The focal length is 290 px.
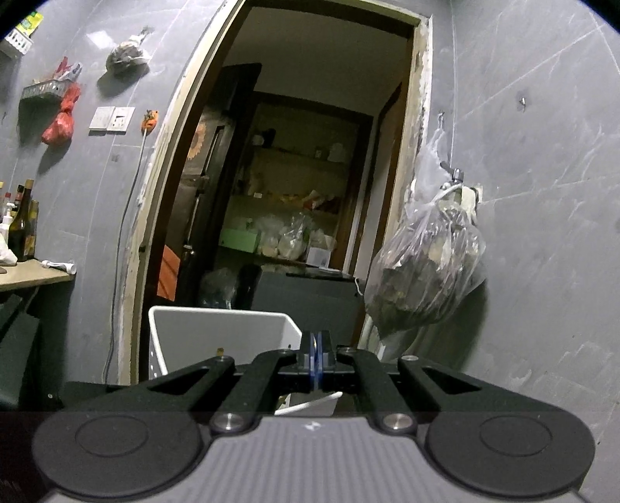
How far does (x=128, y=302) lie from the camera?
72.1cm

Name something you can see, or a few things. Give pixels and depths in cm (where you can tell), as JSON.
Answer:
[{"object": "clear plastic bag", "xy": [426, 271]}, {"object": "doorway", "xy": [301, 193], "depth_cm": 197.9}]

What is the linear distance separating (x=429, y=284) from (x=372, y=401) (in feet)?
1.466

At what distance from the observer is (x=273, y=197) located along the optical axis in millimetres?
1947

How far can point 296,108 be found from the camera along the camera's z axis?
1.909m

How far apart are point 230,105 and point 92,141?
969 mm

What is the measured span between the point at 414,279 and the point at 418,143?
19.98 inches

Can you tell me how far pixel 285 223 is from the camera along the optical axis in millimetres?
1985

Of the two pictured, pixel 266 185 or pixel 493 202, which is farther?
pixel 266 185

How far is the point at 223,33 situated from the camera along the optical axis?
2.375 feet

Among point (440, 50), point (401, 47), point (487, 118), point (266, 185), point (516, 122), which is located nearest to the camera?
point (516, 122)

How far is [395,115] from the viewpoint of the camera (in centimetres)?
153.7

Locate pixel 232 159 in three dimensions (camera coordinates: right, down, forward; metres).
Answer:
(-0.509, -0.683, 1.643)

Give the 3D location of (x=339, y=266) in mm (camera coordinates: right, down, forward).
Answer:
(165, -20, 1957)

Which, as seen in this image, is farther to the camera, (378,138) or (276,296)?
(378,138)

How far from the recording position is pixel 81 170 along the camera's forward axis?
2.162ft

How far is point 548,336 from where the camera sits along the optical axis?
0.331 metres

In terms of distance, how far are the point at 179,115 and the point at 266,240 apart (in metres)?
1.290
